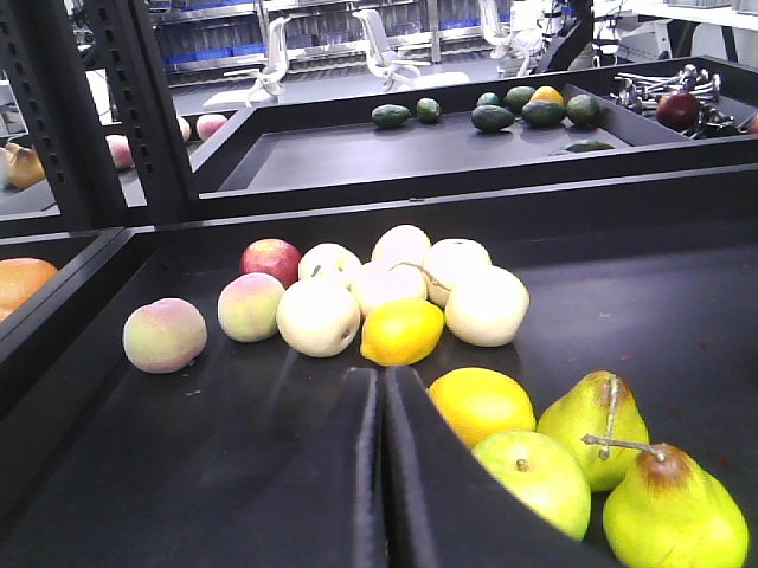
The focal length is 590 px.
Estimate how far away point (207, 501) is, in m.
0.462
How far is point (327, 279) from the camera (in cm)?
61.9
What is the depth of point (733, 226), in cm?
77.9
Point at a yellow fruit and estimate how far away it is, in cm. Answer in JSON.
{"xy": [400, 331], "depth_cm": 56.0}
